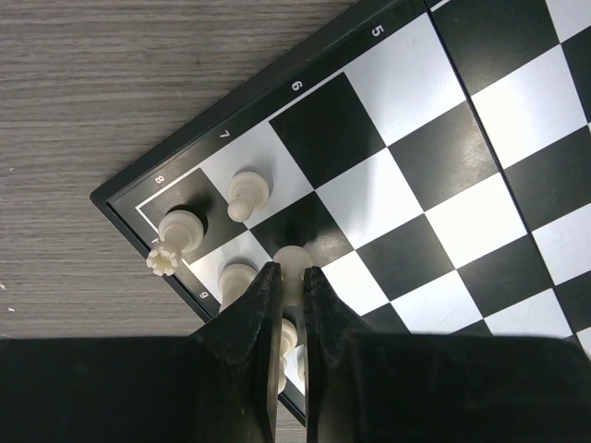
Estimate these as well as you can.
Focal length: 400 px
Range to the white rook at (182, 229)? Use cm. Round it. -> ~15cm.
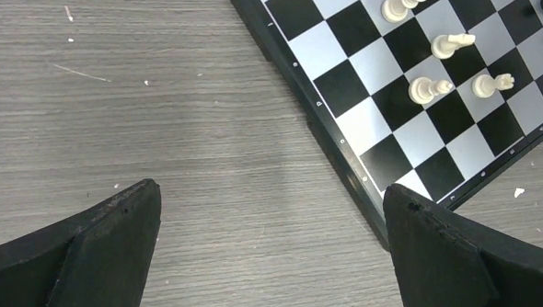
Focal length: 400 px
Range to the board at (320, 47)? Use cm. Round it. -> ~28cm.
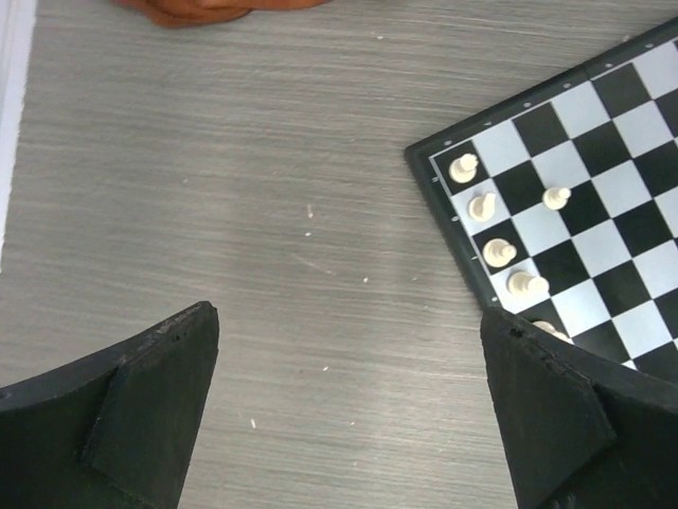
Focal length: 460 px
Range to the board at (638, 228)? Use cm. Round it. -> ~31cm.
